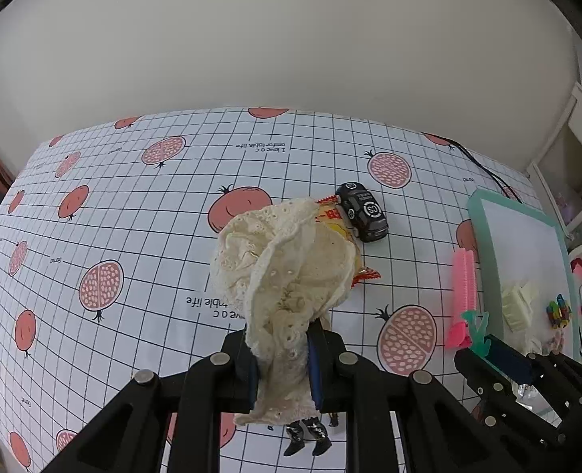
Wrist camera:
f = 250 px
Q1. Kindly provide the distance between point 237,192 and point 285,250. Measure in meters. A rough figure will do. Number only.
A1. 0.18

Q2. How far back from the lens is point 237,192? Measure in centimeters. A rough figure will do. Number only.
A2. 26

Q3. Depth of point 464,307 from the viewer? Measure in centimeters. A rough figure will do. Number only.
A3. 18

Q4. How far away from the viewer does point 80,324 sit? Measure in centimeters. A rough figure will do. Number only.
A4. 18

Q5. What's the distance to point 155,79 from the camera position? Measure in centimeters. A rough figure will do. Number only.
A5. 36

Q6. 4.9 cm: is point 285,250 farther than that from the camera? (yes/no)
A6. yes

